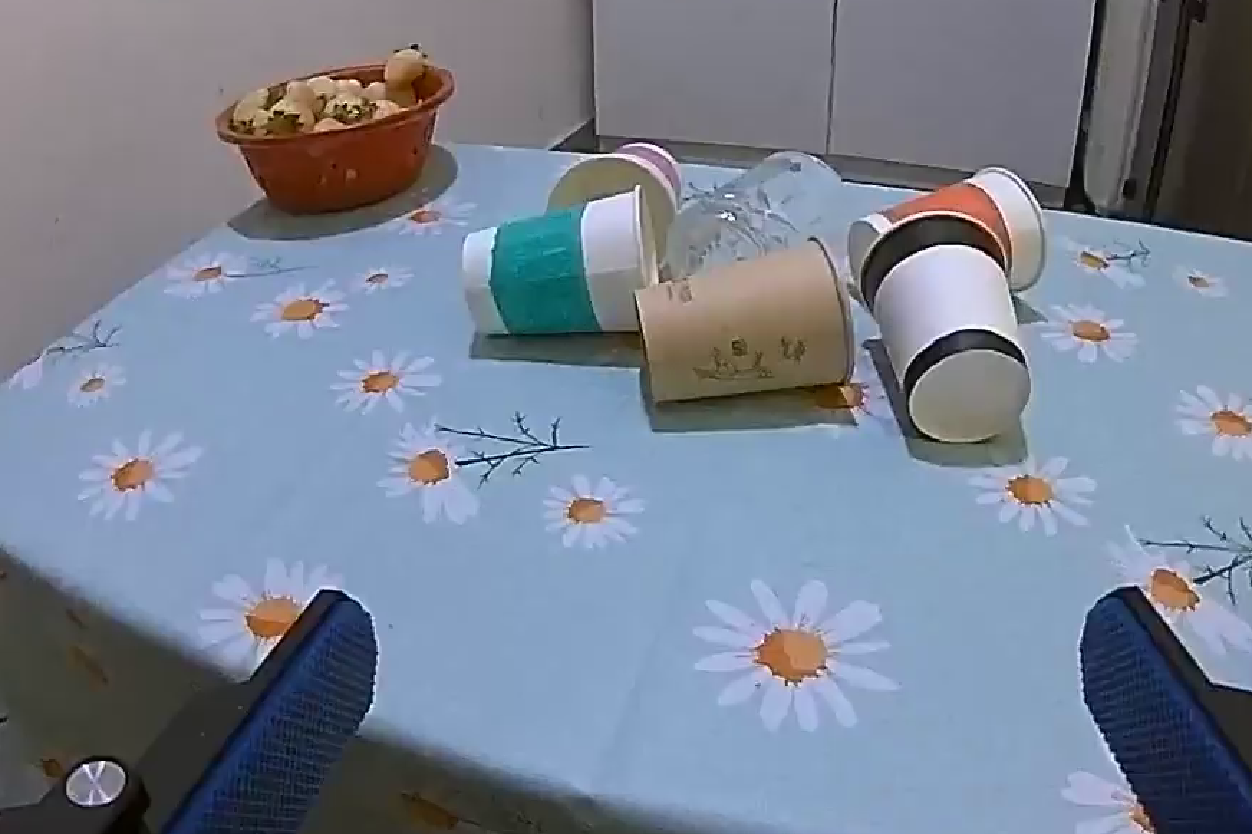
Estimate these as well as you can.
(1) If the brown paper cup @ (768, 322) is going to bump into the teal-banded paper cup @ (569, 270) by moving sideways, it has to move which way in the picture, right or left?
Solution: left
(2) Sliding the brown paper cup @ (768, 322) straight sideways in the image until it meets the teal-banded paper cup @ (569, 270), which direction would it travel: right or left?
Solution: left
